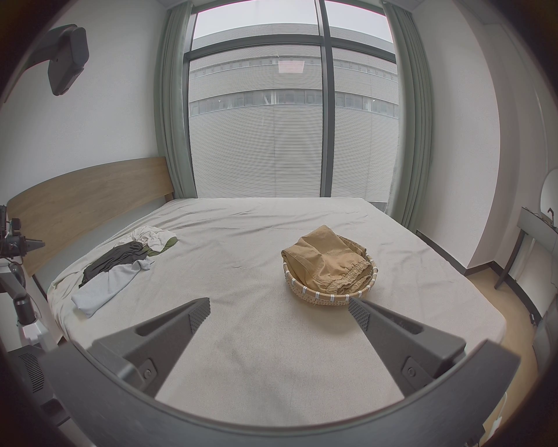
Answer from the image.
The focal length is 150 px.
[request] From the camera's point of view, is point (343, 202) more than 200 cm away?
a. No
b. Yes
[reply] a
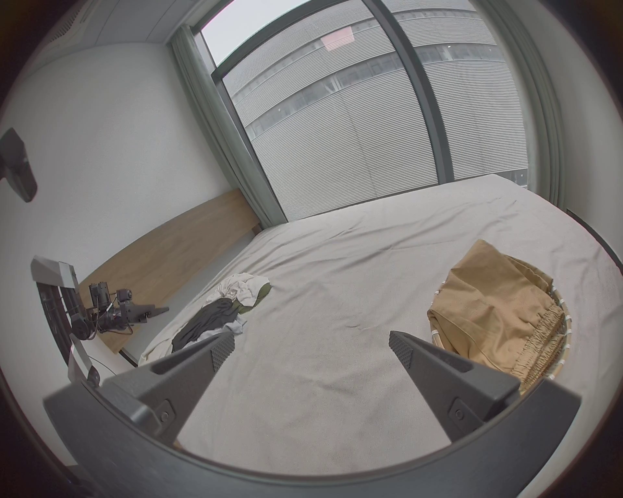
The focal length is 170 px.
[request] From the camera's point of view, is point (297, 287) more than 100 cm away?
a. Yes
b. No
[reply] b
